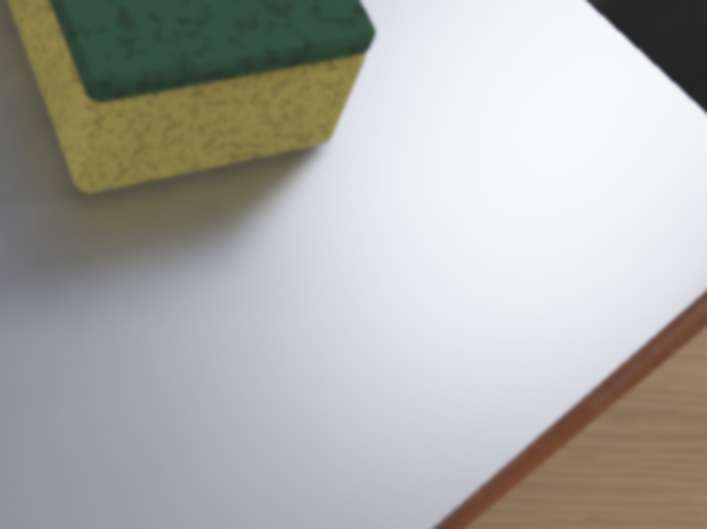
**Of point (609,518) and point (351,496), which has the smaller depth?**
Depth-wise, of point (609,518) and point (351,496), the nearer is point (351,496).

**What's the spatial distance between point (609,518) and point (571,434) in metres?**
Taking depth into account, point (609,518) and point (571,434) are 0.169 metres apart.

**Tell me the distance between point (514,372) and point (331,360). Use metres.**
distance from point (514,372) to point (331,360) is roughly 0.039 metres

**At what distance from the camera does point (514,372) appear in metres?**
The image puts point (514,372) at a depth of 0.239 metres.

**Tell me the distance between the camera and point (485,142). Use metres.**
The distance from the camera to point (485,142) comes out to 0.269 metres.

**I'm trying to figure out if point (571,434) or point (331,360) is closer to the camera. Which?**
From the camera's viewpoint, the closer of point (571,434) and point (331,360) is point (331,360).

